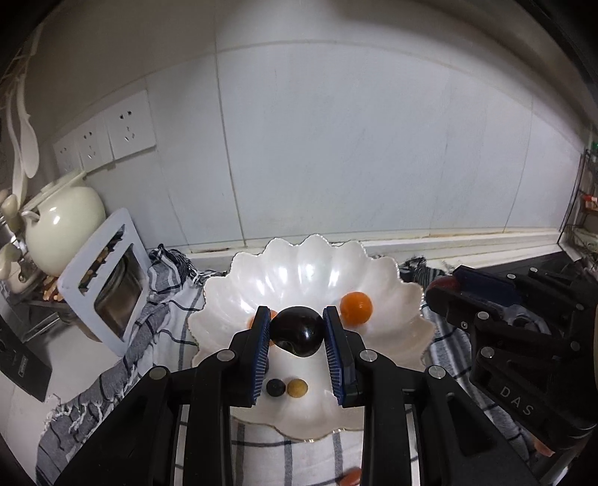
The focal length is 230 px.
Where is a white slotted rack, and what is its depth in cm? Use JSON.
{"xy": [108, 283], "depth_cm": 25.5}
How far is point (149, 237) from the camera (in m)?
0.360
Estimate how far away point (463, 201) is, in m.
0.342
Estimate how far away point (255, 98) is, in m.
0.241
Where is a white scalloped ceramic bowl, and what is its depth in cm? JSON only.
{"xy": [388, 283], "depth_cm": 30.4}
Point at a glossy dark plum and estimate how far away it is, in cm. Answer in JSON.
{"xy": [296, 330], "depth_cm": 10.9}
